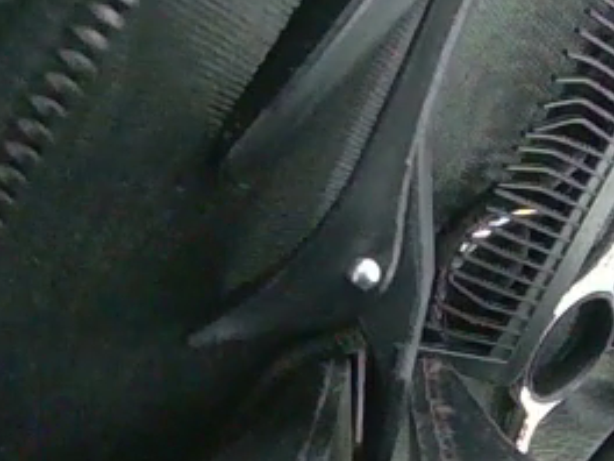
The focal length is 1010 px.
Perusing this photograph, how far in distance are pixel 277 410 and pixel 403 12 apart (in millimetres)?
47

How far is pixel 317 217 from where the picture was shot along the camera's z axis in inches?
4.87

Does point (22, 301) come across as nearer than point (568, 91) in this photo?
Yes

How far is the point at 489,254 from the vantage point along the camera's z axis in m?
0.15

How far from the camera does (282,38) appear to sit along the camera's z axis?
0.11m

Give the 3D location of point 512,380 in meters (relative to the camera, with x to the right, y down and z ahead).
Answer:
(0.035, 0.026, 0.168)

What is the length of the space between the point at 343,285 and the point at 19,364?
0.04m

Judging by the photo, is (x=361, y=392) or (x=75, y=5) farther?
(x=361, y=392)

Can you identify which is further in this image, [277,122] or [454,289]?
[454,289]

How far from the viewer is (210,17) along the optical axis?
0.10 meters

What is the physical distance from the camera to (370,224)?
0.12 m

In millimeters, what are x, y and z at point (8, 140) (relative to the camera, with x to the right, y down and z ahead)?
(-27, -8, 94)

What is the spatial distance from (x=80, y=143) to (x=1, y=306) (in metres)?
0.02

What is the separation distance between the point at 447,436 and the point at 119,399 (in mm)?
40

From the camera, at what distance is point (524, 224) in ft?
0.50

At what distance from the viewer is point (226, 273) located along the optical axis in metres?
0.12

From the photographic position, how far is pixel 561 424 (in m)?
0.19

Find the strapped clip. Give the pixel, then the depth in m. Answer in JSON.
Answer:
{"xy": [391, 185], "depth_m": 0.122}
